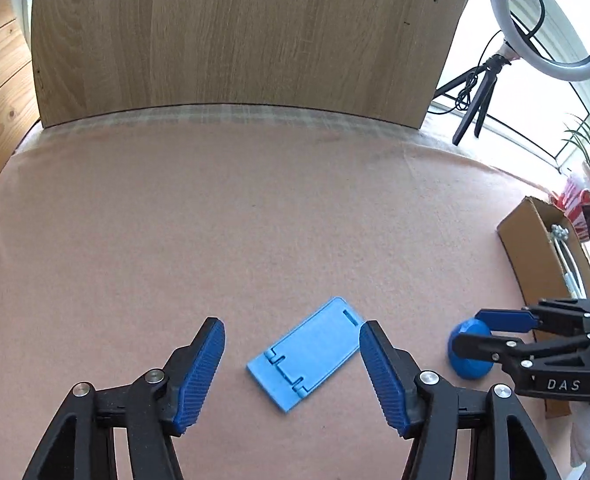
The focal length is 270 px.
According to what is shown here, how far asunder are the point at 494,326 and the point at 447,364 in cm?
5.2

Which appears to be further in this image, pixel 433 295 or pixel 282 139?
pixel 282 139

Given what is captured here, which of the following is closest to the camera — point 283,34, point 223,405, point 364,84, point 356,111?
point 223,405

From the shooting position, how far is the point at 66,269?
142 mm

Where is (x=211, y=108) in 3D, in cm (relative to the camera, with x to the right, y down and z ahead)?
(-9.7, -15.3, 27.5)

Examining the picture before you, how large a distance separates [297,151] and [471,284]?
0.21m

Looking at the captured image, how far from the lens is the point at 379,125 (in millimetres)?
331

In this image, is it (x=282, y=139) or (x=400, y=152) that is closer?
(x=282, y=139)

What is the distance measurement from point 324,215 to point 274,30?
21.7 centimetres

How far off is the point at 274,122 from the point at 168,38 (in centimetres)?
16.2

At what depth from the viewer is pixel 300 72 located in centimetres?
27.5

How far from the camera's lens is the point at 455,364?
0.16 meters

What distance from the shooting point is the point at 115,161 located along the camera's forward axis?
205 mm

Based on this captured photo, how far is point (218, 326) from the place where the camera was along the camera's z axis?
0.11m

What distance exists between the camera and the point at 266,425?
124 mm

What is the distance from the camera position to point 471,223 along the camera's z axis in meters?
0.26

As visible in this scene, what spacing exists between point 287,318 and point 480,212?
0.28 m

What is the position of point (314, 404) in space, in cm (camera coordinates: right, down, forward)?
(1.2, 9.6, 13.6)

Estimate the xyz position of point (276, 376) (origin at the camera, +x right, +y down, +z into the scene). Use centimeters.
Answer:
(-1.0, 7.5, 13.5)

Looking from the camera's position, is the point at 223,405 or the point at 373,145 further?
the point at 373,145

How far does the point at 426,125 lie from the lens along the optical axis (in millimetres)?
383

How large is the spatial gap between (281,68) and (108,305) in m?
0.29

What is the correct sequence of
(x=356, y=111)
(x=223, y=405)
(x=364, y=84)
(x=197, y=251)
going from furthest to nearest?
(x=356, y=111) → (x=364, y=84) → (x=197, y=251) → (x=223, y=405)
